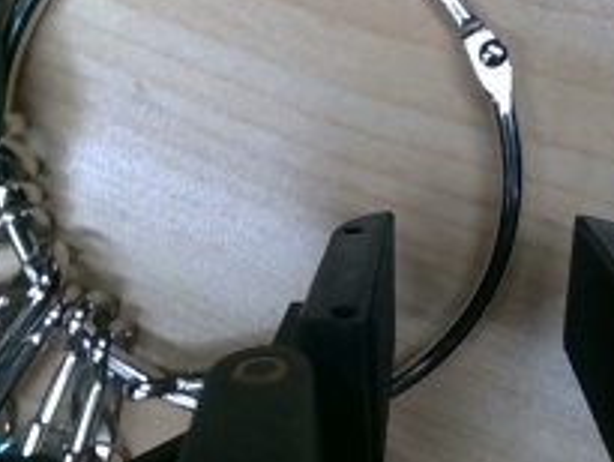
The point at (169, 316) sits 12.2 centimeters from the camera.
The 3D distance between the point at (163, 394) and the point at (169, 316) comes to 1.4 centimeters.
Given the point at (369, 361) and the point at (136, 268), the farther one from the lens is the point at (136, 268).
The camera sees the point at (462, 322) at a depth of 10.8 centimeters.
The 3D distance between the point at (441, 325) and the point at (94, 79) comes to 7.1 centimeters.
The point at (163, 394) is at a depth of 11.8 centimeters.
distance from the point at (136, 268) to the point at (462, 322) is roughly 5.8 centimeters
